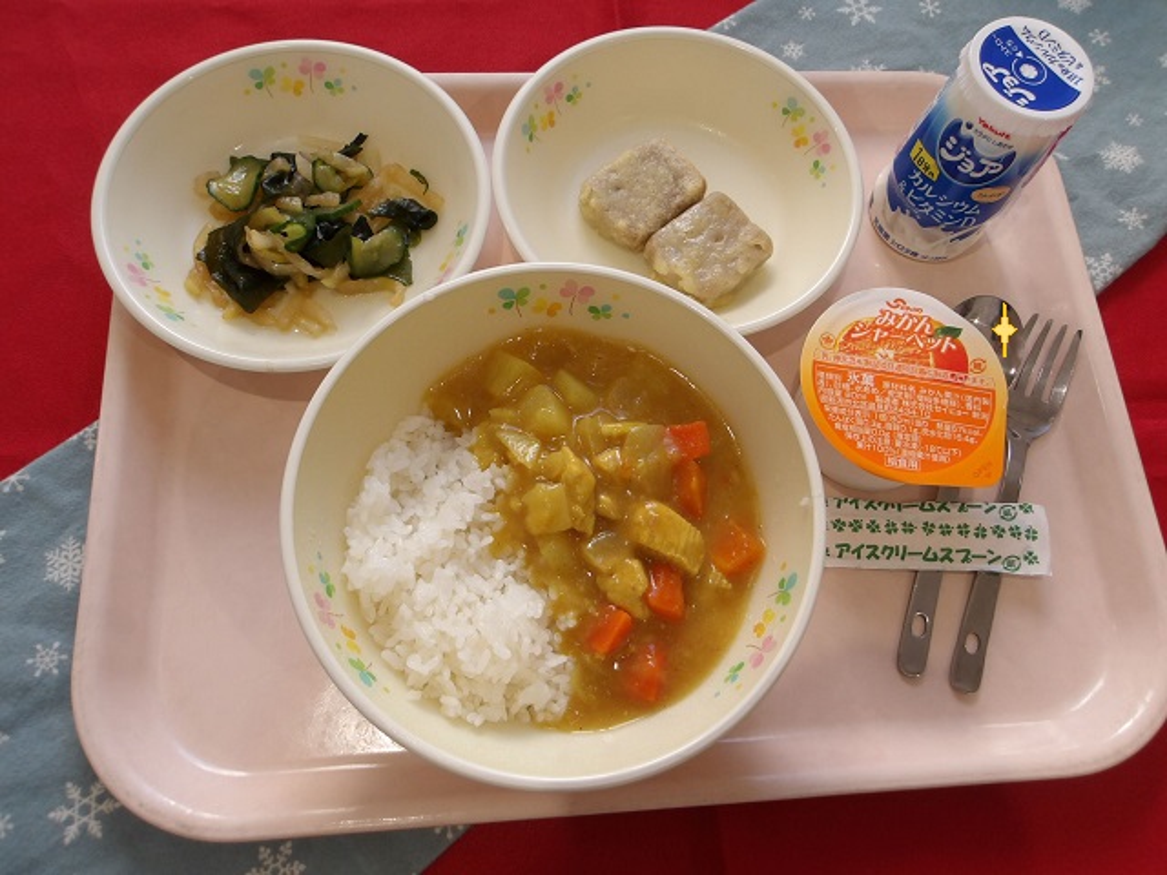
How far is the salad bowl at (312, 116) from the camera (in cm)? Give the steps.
Edges: (90, 206), (491, 206)
True size parallel to the image plane: about 15.6 cm
Size in pixels = 491 - 90 = 401 px
Focal length: about 910 px
Distance from the camera = focal length * true size / size in pixels = 910 * 15.6 / 401 = 35.4 cm
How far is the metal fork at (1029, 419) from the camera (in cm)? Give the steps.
Edges: (1050, 319), (957, 693)
True size parallel to the image plane: about 14.9 cm
Size in pixels = sqrt((1050 - 957)^2 + (693 - 319)^2) = 385 px
Distance from the camera = focal length * true size / size in pixels = 910 * 14.9 / 385 = 35.2 cm
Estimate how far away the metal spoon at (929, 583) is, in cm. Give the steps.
Edges: (1013, 306), (950, 682)
True size parallel to the image plane: about 14.8 cm
Size in pixels = sqrt((1013 - 950)^2 + (682 - 306)^2) = 381 px
Distance from the camera = focal length * true size / size in pixels = 910 * 14.8 / 381 = 35.3 cm
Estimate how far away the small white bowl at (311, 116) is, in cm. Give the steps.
Edges: (90, 206), (491, 206)
True size parallel to the image plane: about 15.6 cm
Size in pixels = 491 - 90 = 401 px
Distance from the camera = focal length * true size / size in pixels = 910 * 15.6 / 401 = 35.4 cm
